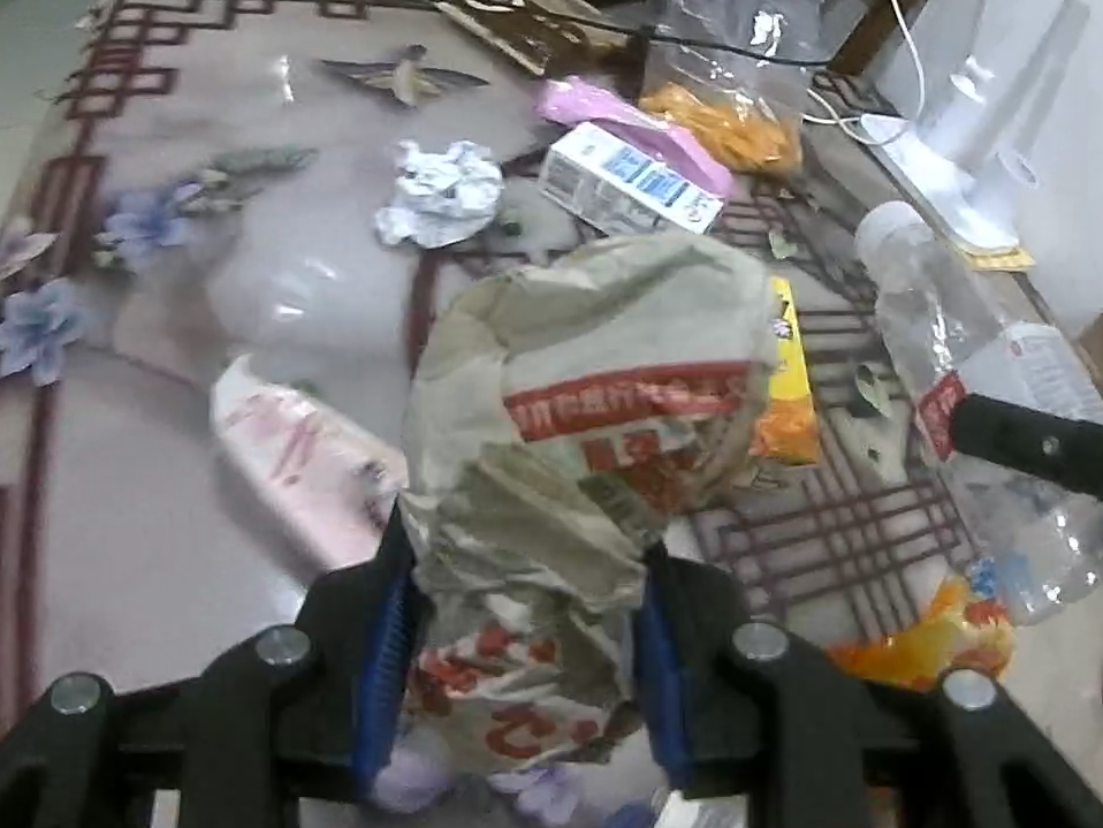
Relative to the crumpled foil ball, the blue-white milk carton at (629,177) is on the right in the image.
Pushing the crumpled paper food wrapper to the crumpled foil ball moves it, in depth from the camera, farther
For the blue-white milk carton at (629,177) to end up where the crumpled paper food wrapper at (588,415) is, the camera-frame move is 0.057 m left, 0.107 m down and 0.353 m back.
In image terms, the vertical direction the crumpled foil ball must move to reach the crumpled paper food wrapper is down.
